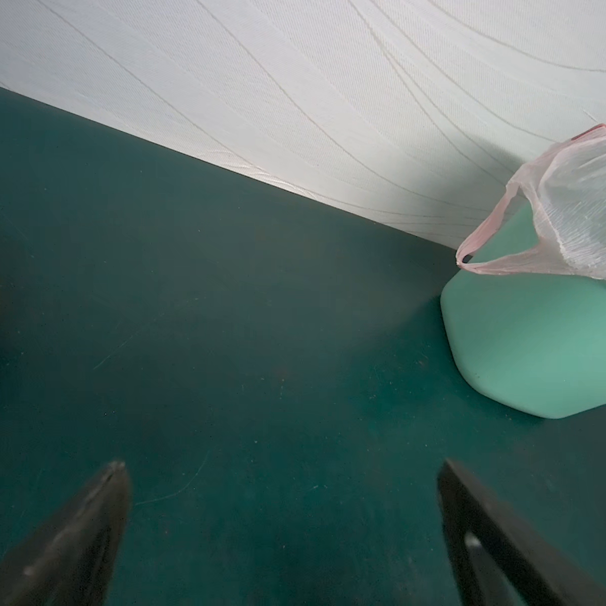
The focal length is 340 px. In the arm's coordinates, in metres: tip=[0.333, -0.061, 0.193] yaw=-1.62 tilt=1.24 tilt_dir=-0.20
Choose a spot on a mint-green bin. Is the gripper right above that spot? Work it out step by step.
Mint-green bin: pixel (558, 344)
Where the gripper would land: (171, 563)
Offset right in the picture ≈ 0.315 m
Offset up in the picture ≈ 0.158 m
Picture right, in the arm's axes = (cos(yaw), sin(yaw)) = (cos(-1.62), sin(-1.62)) = (-0.049, -0.999)
Picture up, in the arm's axes = (-sin(yaw), cos(yaw)) = (0.999, -0.049)
Move = offset right * picture right + offset up * picture up = 0.315 * (-0.049, -0.999) + 0.158 * (0.999, -0.049) = (0.142, -0.322) m
Goal = tip + move = (0.333, -0.061) + (0.142, -0.322) = (0.475, -0.383) m
Length of the move = sqrt(0.142^2 + (-0.322)^2) = 0.352 m
Lined up (within 0.02 m)? 0.352 >= 0.02, so no
